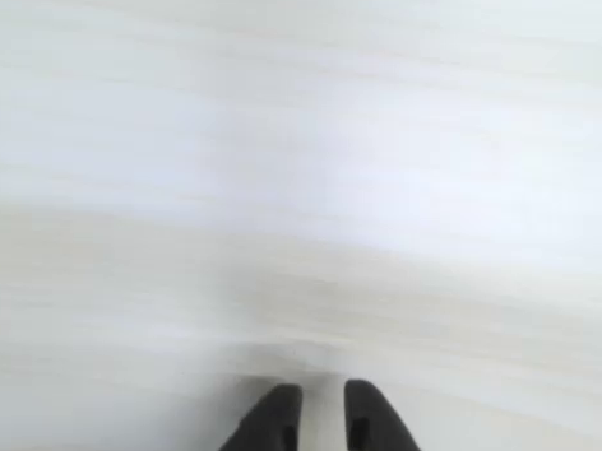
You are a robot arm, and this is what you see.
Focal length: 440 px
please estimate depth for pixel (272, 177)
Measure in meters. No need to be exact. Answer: Looks like 0.12 m.
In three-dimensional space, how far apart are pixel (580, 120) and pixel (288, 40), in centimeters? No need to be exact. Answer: Approximately 8 cm.
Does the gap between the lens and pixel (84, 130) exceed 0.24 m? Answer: no
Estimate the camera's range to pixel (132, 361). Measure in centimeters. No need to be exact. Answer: Close to 12 cm.
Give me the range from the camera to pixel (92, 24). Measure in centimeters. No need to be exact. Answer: 12 cm or so.
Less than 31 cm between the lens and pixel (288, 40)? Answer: yes
